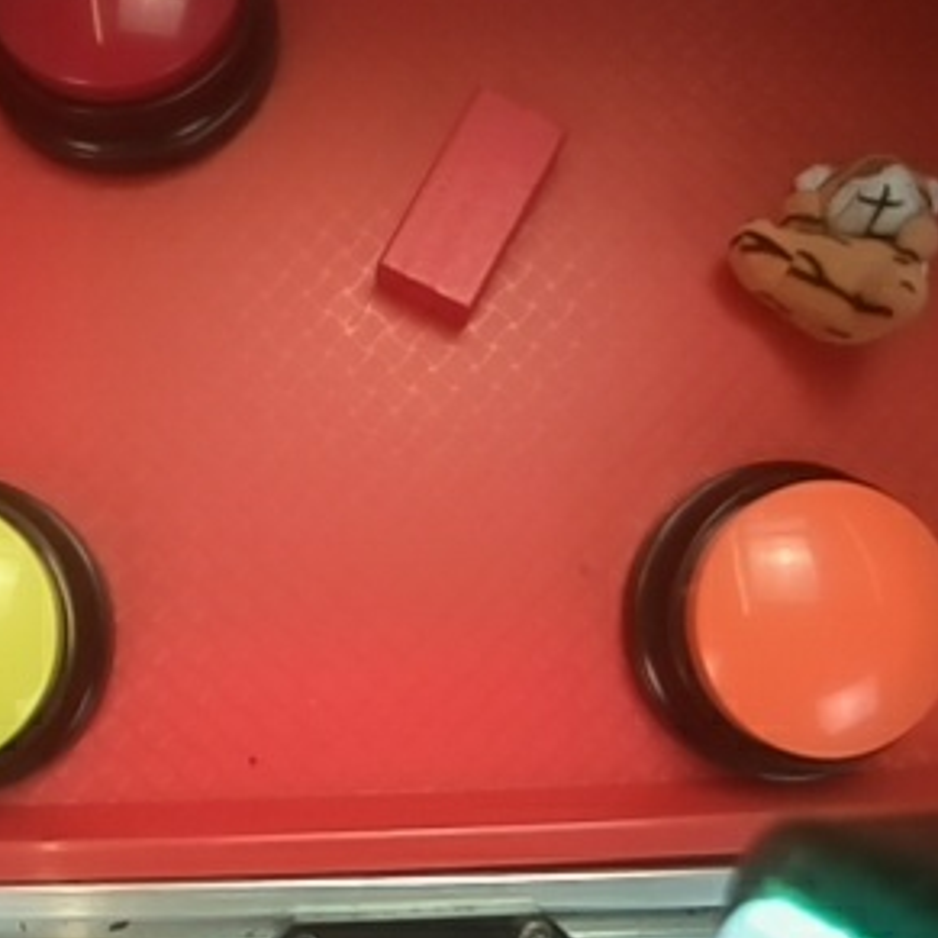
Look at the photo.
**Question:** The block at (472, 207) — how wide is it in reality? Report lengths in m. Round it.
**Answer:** about 0.03 m

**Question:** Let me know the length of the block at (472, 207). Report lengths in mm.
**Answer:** about 62 mm

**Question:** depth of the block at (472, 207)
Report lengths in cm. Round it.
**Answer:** about 28 cm

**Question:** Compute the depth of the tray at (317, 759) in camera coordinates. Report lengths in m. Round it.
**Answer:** about 0.29 m

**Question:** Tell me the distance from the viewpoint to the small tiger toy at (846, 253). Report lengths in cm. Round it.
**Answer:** about 27 cm

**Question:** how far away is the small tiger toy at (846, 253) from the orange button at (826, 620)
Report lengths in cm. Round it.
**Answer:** about 10 cm

